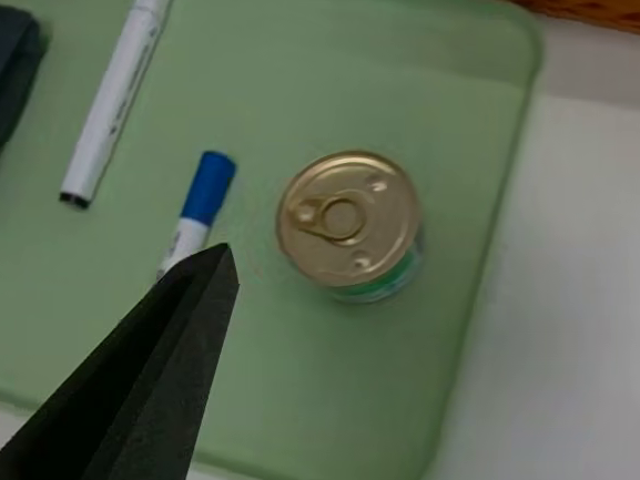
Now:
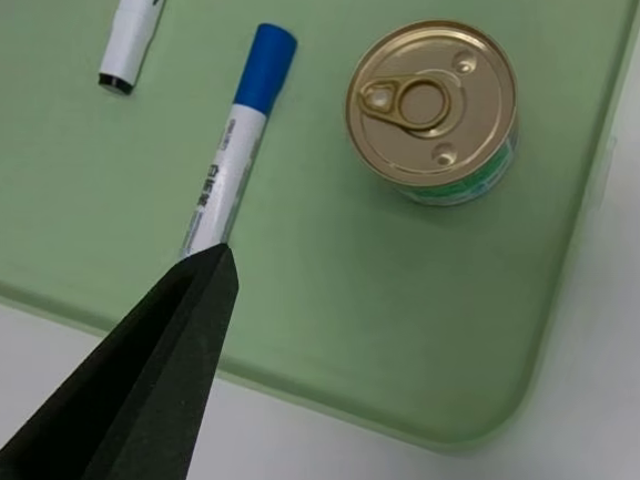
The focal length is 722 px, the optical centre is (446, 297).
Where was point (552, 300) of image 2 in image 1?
[454, 380]
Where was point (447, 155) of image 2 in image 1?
[362, 260]
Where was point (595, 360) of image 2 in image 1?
[491, 431]
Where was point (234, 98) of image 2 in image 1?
[180, 212]
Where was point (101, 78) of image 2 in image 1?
[62, 195]
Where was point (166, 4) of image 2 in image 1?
[122, 134]
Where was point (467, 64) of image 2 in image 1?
[378, 186]
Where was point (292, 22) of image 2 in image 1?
[232, 149]
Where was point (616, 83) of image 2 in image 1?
[502, 200]
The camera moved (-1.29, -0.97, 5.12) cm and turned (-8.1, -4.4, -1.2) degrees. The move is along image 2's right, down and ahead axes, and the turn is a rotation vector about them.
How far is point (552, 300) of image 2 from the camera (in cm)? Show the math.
Match in image 1: (454, 380)
Lens distortion: small
With the camera's turn undone = (454, 380) rotated by (8.1, 4.4, 1.2) degrees = (509, 278)
Disparity in x = 509 - 552 = -43 px
Pixels from centre = 509 - 446 = 63 px
Depth = (focal length * move right - pixels from centre * move ahead) / disparity = (722 * (-1.29) - 63 * 5.12) / (-43) = (-931.38 - 322.56) / (-43) = -1253.94 / (-43) = 29.2 cm
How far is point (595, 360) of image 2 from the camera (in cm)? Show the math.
Match in image 1: (491, 431)
Lens distortion: small
With the camera's turn undone = (491, 431) rotated by (8.1, 4.4, 1.2) degrees = (544, 329)
Disparity in x = 544 - 595 = -51 px
Pixels from centre = 544 - 446 = 98 px
Depth = (focal length * move right - pixels from centre * move ahead) / disparity = (722 * (-1.29) - 98 * 5.12) / (-51) = (-931.38 - 501.76) / (-51) = -1433.14 / (-51) = 28.1 cm
